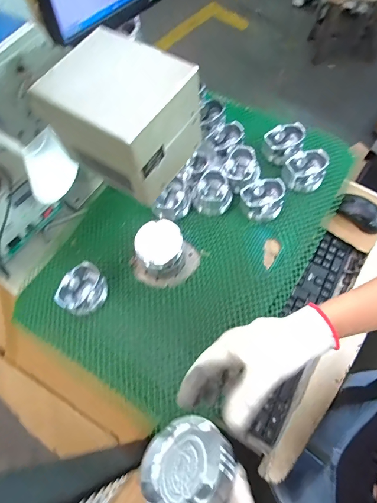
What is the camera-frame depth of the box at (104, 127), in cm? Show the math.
Edges: (61, 59), (193, 153)
Real span across the view ≈ 15.5 cm
Apparent span = √((193 - 61)² + (153 - 59)²) = 162 px
Focal length ≈ 340 px
Distance from the camera = focal length · real span / apparent span = 340 · 15.5 / 162 = 32.5 cm
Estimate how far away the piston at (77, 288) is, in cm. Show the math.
Edges: (98, 268), (60, 307)
Real span across the view ≈ 9.8 cm
Apparent span = √((98 - 60)² + (307 - 268)²) = 54 px
Distance from the camera = focal length · real span / apparent span = 340 · 9.8 / 54 = 61.7 cm
